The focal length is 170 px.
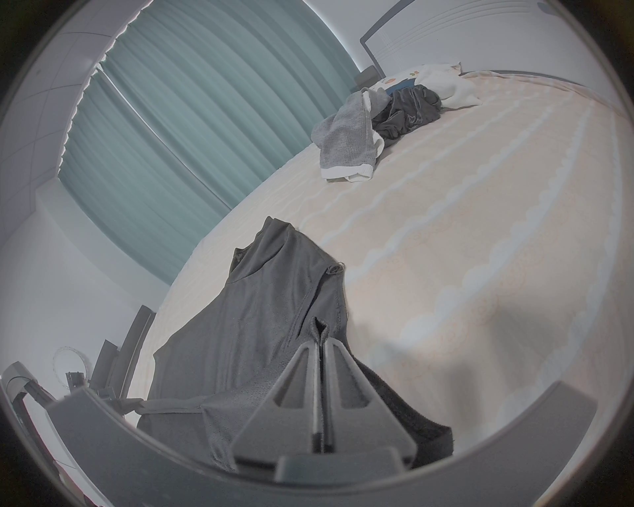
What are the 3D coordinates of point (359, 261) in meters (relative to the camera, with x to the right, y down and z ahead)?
(0.043, 0.008, 0.168)

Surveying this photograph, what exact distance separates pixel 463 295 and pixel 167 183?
2.074 meters

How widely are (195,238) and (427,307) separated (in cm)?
212.0

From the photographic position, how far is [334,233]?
22.4cm

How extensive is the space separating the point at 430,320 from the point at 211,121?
1.768 metres

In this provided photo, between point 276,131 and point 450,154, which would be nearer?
point 450,154

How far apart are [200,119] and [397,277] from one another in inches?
70.02

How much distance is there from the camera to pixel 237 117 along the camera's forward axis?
42.97 inches

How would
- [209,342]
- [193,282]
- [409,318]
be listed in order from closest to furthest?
1. [409,318]
2. [209,342]
3. [193,282]

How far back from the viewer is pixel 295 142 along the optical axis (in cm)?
129.7

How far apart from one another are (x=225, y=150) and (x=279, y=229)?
145.5 centimetres

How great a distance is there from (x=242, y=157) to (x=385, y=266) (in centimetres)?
159.0

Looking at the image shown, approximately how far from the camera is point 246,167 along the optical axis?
1.348 meters

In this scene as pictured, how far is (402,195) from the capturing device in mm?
190

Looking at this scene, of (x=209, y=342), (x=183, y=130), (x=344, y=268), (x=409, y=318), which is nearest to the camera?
(x=409, y=318)

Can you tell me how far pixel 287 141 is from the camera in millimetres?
1283

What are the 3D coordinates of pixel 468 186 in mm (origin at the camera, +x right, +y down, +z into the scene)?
(157, -70, 135)

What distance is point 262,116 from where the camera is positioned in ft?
3.704

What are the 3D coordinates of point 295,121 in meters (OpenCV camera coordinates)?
(-0.178, -1.100, 1.201)

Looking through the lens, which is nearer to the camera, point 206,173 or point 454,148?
point 454,148

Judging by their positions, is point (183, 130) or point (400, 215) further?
point (183, 130)

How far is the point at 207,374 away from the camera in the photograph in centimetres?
18.6

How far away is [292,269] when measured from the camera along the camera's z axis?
22.1 cm
